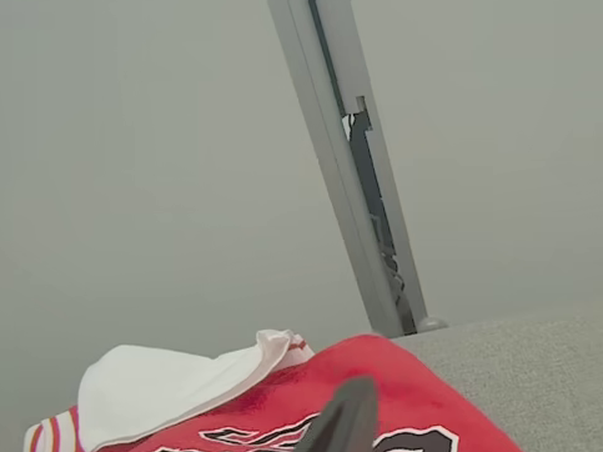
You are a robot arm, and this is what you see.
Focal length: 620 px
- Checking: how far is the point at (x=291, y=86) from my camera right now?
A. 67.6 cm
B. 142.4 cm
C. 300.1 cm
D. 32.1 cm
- A
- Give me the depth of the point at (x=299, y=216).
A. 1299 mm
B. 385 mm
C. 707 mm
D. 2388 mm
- C
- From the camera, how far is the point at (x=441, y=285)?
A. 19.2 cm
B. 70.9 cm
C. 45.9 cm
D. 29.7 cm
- B
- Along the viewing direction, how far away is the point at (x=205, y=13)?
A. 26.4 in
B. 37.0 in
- A
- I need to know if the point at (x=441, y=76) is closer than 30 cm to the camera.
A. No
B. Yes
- A
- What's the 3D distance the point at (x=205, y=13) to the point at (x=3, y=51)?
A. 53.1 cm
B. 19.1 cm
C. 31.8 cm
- B
